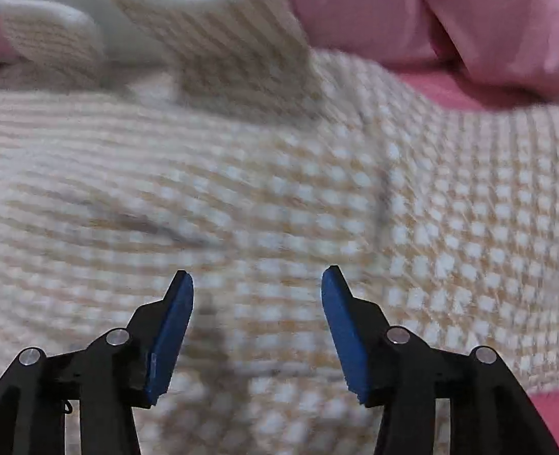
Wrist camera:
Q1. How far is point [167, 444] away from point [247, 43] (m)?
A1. about 0.227m

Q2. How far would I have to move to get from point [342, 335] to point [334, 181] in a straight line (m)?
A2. about 0.093m

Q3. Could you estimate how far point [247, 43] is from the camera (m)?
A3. about 0.175m

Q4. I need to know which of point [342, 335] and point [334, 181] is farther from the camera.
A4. point [334, 181]

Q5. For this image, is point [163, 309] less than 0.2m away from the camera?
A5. yes

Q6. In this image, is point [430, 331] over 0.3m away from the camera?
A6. no

